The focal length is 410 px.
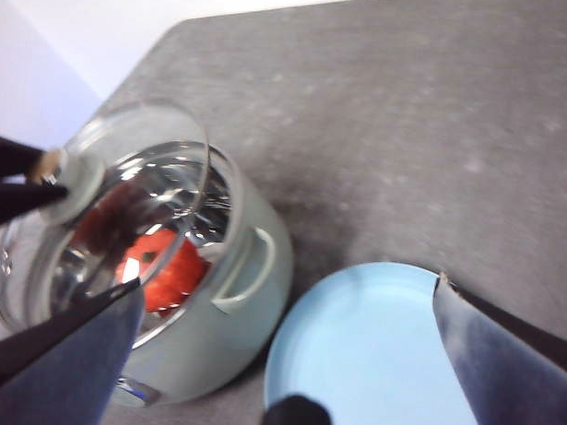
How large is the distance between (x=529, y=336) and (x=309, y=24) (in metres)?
0.752

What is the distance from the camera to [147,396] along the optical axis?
0.361m

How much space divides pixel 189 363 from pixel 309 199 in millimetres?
240

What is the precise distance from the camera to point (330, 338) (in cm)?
39.5

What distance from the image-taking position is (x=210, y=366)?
0.358 metres

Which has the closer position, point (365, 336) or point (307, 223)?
point (365, 336)

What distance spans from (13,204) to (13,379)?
0.937 ft

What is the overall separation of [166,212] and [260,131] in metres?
0.213

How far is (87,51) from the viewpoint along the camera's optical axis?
128.0cm

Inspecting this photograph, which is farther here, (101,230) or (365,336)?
(101,230)

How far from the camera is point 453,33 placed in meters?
0.572

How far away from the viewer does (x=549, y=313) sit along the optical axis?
332 mm

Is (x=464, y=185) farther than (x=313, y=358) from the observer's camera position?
Yes

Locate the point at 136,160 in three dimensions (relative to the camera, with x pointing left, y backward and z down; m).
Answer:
(0.160, -0.458, -0.057)

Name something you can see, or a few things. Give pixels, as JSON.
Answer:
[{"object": "pumpkin", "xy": [163, 269]}]

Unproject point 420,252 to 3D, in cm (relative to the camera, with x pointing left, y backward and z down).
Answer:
(-13.6, -40.9, 3.9)

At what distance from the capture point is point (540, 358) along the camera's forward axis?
0.273ft

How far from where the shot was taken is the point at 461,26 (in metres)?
0.575
